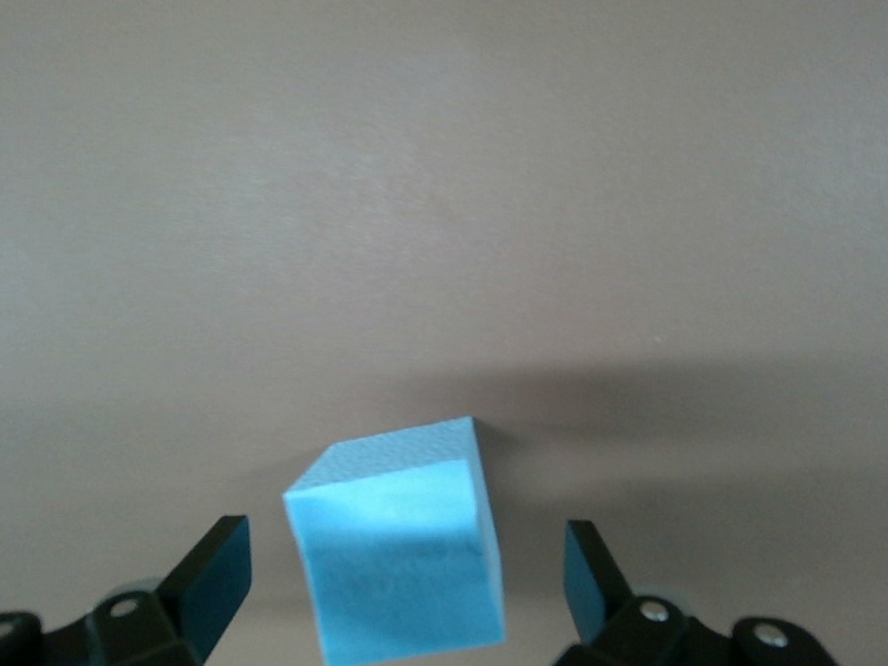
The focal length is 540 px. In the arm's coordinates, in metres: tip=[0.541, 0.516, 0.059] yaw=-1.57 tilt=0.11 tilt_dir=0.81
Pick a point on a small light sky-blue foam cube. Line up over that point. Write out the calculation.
Small light sky-blue foam cube: pixel (390, 512)
Where the gripper would land: (412, 530)
Error right in the image ≈ -0.003 m
Error up in the image ≈ 0.012 m
Image right, in the arm's axes = (cos(yaw), sin(yaw)) = (cos(-1.57), sin(-1.57)) = (0.001, -1.000)
Image up, in the arm's axes = (-sin(yaw), cos(yaw)) = (1.000, 0.001)
Move = error right × image right + error up × image up = -0.003 × (0.001, -1.000) + 0.012 × (1.000, 0.001) = (0.012, 0.003) m
Target = tip + move = (0.541, 0.516) + (0.012, 0.003) = (0.553, 0.519) m
Distance to move = √(0.012² + 0.003²) = 0.012 m
Lined up to begin with (within 0.02 m)? 0.012 < 0.02, so yes
